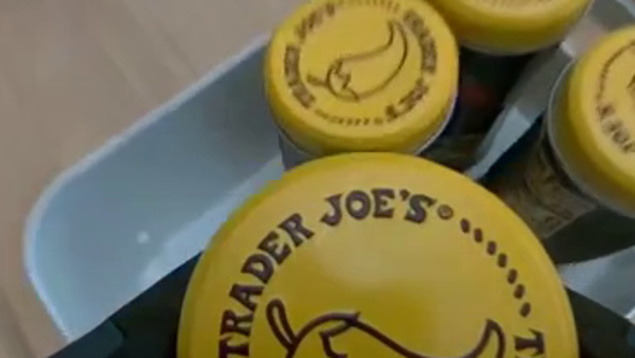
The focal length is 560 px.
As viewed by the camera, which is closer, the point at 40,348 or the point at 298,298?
the point at 298,298

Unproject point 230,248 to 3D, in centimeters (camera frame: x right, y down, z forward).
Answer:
(-1.1, 0.9, 6.9)

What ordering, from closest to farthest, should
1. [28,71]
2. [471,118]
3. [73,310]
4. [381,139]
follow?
[381,139] → [73,310] → [471,118] → [28,71]

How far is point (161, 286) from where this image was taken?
0.09 meters

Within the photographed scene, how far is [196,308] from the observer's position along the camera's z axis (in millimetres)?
67

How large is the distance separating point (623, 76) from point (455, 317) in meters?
0.10

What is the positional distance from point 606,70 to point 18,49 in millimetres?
259

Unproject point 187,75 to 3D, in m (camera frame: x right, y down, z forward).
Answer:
(-0.062, -0.049, 0.265)

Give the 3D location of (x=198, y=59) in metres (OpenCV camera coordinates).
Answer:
(-0.058, -0.057, 0.268)

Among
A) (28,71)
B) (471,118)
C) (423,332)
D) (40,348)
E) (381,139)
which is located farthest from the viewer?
(28,71)

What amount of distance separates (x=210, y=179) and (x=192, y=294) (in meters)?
0.15

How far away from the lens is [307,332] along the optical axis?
65mm

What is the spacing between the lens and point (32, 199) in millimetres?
245

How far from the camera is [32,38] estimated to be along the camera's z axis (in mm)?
273

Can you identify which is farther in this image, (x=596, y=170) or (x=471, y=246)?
(x=596, y=170)

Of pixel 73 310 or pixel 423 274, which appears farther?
pixel 73 310

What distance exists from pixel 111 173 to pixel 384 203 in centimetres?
12.3

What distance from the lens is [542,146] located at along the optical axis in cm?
15.6

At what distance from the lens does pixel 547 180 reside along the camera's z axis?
0.515 feet

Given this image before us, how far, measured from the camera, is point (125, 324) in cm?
7.2

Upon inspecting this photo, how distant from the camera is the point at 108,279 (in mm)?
186

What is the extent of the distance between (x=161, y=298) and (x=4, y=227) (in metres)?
0.20

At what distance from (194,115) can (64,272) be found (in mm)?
61
